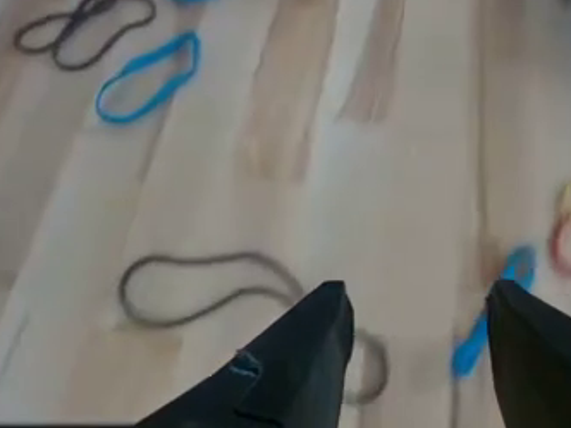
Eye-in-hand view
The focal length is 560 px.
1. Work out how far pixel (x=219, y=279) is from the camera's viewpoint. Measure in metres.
It's 0.294 metres away.
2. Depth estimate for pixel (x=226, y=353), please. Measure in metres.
The camera is 0.277 metres from pixel (x=226, y=353).
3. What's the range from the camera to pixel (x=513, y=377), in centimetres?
The depth is 8.6 centimetres.
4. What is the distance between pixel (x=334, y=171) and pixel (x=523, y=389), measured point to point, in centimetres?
They're about 24.3 centimetres apart.
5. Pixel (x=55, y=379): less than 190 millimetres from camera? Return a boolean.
False
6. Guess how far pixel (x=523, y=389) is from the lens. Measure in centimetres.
The depth is 8.2 centimetres.
